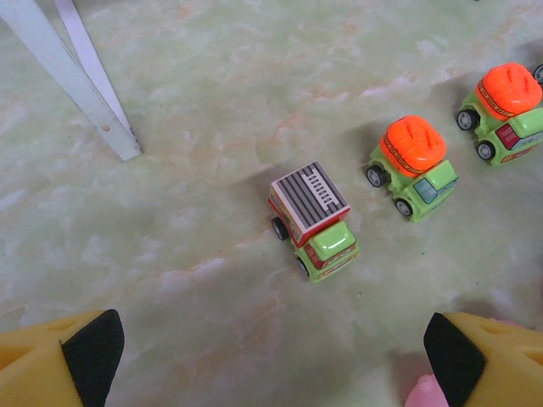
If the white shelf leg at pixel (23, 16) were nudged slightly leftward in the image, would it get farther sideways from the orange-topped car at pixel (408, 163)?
Yes
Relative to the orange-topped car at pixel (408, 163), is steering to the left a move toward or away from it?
Away from
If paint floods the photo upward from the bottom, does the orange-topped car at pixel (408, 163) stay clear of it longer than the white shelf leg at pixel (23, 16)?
No
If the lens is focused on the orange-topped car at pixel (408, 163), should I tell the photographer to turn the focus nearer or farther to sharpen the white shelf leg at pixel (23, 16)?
Nearer
